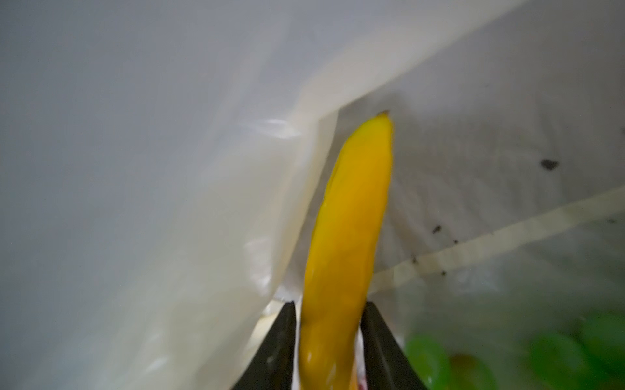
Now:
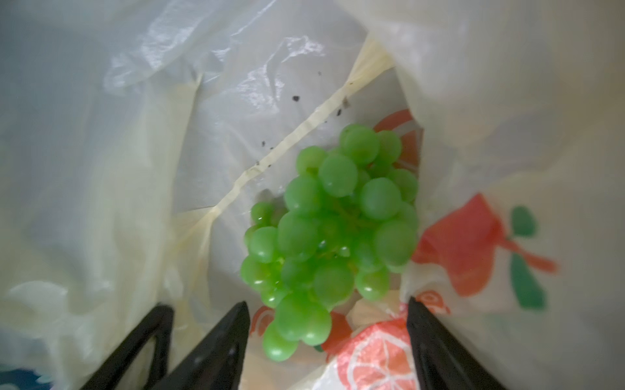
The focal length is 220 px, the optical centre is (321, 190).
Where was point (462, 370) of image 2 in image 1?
on the gripper
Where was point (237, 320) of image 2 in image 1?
on the gripper
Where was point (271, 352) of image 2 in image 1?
out of view
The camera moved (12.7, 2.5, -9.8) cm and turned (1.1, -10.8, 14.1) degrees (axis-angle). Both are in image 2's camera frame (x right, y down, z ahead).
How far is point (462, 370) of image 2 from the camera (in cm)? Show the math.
Same point in image 1: it moves with the camera, so can't triangulate
Depth ≈ 6.3 cm
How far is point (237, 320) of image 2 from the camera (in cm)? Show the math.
Same point in image 1: it moves with the camera, so can't triangulate
Depth ≈ 8.6 cm
